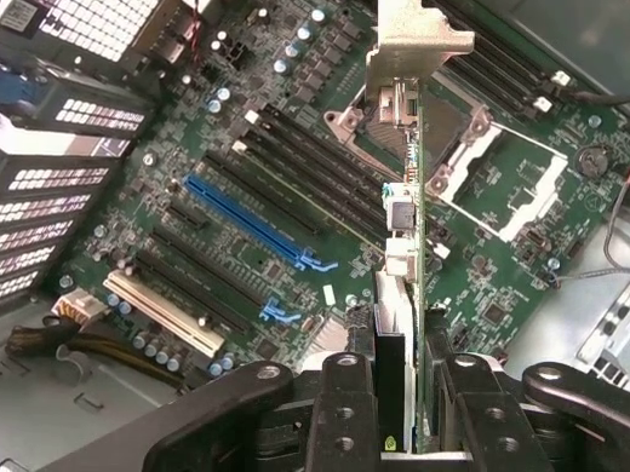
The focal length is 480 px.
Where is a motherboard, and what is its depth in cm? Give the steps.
Location: (232, 247)
Endpoints: (166, 73), (523, 320)
Apparent span = √((523 − 166)² + (320 − 73)²) = 434 px
Actual span ≈ 29.2 cm
Depth = focal length × actual span / apparent span = 480 × 29.2 / 434 = 32.3 cm
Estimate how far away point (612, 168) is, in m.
0.325
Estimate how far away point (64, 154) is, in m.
0.248
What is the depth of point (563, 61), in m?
0.314
